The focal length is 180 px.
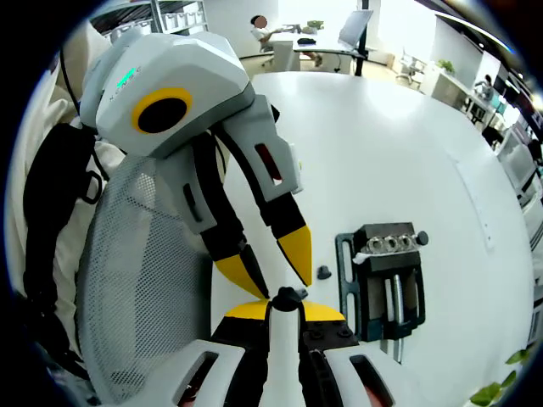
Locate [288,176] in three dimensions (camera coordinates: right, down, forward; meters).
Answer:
(0.005, -0.023, 0.106)

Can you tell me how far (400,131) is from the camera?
1.166 feet

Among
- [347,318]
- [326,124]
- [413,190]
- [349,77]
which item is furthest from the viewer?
[349,77]

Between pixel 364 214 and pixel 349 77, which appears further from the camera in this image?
pixel 349 77

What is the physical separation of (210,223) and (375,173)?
29.8 cm

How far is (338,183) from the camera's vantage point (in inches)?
11.31

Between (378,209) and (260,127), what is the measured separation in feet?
0.791

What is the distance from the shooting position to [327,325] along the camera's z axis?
0.236ft

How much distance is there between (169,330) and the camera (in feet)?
0.573

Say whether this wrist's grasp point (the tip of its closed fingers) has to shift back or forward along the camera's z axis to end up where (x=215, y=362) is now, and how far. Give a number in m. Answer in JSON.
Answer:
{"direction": "back", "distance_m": 0.084}

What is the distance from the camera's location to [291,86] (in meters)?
0.475

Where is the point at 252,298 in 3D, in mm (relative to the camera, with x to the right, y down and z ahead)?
(-36, 110, 216)

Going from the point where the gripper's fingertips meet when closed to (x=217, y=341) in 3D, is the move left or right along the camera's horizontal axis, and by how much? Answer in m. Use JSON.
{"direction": "left", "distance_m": 0.029}

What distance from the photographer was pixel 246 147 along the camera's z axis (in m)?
0.101

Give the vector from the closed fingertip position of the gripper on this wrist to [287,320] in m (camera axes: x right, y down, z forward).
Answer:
(0.005, 0.073, 0.075)

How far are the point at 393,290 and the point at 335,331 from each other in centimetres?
16.6

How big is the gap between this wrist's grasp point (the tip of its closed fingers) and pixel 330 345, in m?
0.073

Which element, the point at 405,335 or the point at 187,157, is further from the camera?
the point at 405,335

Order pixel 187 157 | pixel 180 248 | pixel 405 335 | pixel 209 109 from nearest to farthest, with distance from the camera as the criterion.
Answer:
1. pixel 209 109
2. pixel 187 157
3. pixel 405 335
4. pixel 180 248

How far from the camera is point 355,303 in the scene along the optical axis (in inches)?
7.85

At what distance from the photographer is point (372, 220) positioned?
0.254 meters

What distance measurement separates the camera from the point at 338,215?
261 millimetres

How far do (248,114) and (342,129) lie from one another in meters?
0.333

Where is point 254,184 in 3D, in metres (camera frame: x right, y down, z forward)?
(-0.016, -0.019, 0.111)

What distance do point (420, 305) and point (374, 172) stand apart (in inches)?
9.62

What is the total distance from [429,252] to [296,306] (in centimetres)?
25.8

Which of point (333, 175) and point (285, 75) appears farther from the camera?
point (285, 75)
